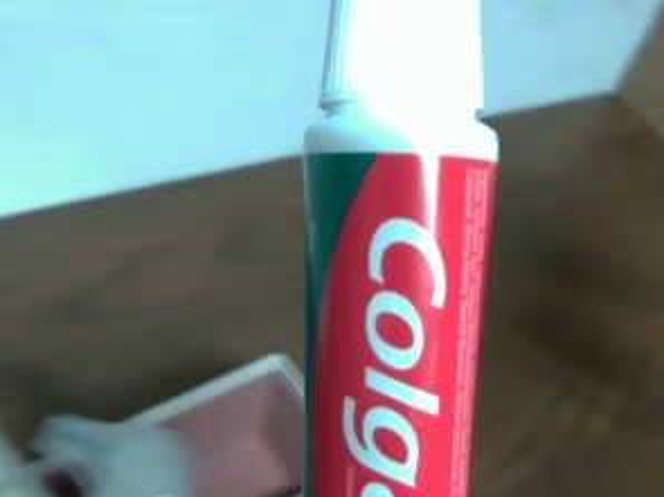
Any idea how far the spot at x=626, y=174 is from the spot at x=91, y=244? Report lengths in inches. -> ~21.6 in.
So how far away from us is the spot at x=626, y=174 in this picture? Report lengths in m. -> ~0.778 m.
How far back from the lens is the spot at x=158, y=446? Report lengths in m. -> ~0.278 m.
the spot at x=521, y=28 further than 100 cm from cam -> No.
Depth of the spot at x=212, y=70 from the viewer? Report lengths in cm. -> ~56.3 cm.
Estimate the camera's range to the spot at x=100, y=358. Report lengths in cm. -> ~49.2 cm.
